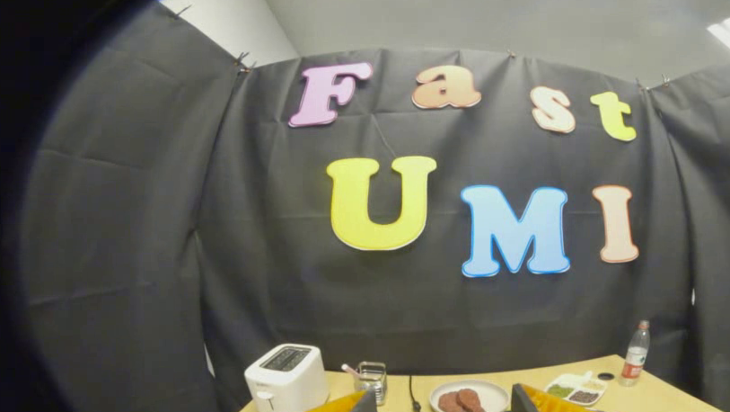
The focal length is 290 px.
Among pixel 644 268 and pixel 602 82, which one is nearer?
pixel 644 268

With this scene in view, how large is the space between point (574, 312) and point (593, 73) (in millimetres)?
1261

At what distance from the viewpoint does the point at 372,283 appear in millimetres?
874

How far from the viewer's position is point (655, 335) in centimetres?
61.6

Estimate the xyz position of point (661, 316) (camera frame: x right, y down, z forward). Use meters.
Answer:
(1.233, 0.488, 0.631)

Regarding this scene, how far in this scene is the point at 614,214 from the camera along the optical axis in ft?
2.555

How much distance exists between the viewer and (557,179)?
2.777 ft

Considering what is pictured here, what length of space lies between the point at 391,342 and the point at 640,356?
81.0 cm

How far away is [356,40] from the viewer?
1721mm

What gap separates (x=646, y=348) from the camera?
0.422 m

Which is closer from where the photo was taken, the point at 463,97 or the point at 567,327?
the point at 567,327

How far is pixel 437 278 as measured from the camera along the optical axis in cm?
84.3

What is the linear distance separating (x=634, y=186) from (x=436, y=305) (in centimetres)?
98.2

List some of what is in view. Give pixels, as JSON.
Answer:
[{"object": "black cord", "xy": [414, 401]}]

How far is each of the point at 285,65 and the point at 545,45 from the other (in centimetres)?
140.1

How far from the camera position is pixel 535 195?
846 mm

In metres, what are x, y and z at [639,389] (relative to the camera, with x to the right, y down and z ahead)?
(0.760, 0.585, 0.361)
